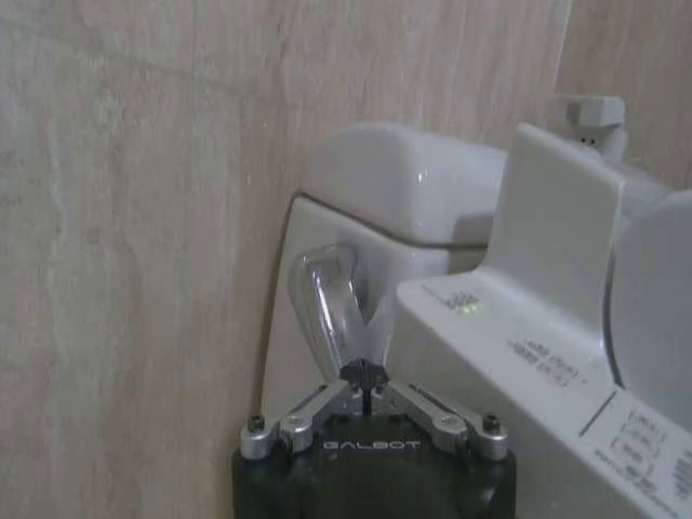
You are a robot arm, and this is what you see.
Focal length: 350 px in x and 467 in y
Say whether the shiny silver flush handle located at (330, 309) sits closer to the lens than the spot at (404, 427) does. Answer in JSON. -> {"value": false}
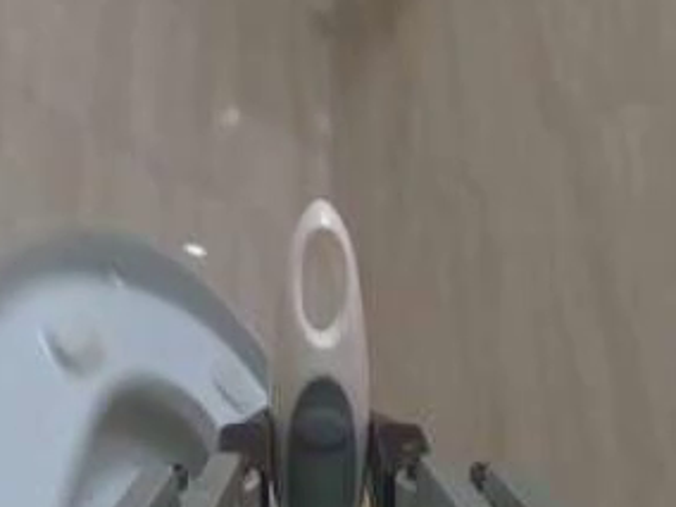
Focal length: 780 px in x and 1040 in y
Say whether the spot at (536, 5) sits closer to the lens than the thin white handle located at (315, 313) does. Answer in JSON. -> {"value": false}
